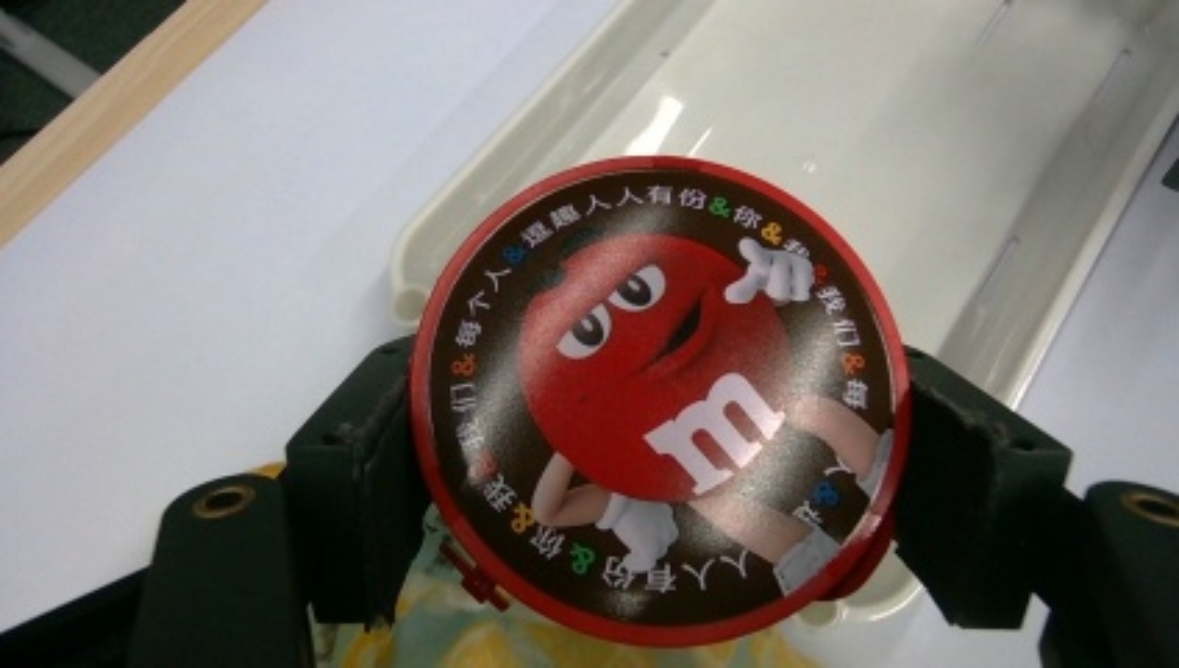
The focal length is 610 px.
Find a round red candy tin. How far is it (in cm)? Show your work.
Position in the image: (660, 382)
Opposite edges: (412, 400), (905, 400)
Span in pixels = 905 − 412 = 493 px
True span ≈ 6.2 cm
Distance from the camera = focal length × true span / span in pixels = 610 × 6.2 / 493 = 7.7 cm
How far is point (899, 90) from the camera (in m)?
0.28
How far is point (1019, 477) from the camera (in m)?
0.07
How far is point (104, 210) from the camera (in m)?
0.28
